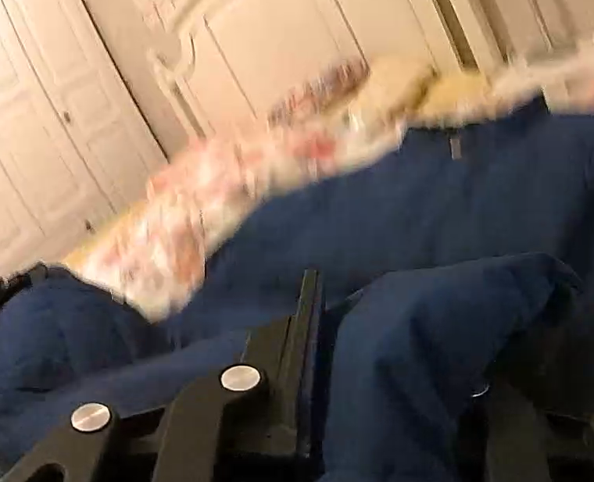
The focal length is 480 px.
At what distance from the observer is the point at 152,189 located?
1964 millimetres

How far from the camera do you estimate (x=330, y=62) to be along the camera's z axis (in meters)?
1.562

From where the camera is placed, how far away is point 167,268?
66.3 cm

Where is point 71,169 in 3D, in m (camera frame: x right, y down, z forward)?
(-1.154, -0.328, 2.260)

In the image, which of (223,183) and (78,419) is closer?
(78,419)

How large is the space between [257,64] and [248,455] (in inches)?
72.13

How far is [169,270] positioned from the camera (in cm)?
66.0

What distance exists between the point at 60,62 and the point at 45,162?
0.531 metres

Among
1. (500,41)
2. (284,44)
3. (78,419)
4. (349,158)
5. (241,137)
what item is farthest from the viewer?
(284,44)

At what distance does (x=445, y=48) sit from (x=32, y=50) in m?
2.010

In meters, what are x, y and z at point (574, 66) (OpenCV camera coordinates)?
(0.634, -0.387, 0.923)

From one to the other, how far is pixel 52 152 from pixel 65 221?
0.346 m

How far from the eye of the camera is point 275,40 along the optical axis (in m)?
1.635

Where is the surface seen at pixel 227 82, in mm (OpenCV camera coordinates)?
(-299, -648, 1921)

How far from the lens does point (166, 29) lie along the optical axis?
2005 millimetres

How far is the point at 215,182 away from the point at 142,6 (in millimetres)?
1662

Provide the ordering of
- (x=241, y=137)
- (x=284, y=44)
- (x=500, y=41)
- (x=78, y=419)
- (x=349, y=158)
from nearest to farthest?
(x=78, y=419) < (x=349, y=158) < (x=241, y=137) < (x=500, y=41) < (x=284, y=44)

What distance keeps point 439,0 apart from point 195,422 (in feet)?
4.599

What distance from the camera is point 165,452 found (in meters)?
0.070

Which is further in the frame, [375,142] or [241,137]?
[241,137]

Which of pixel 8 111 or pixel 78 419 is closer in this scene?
pixel 78 419

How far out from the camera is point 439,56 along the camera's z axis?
1317mm

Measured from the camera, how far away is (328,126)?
85.0 cm
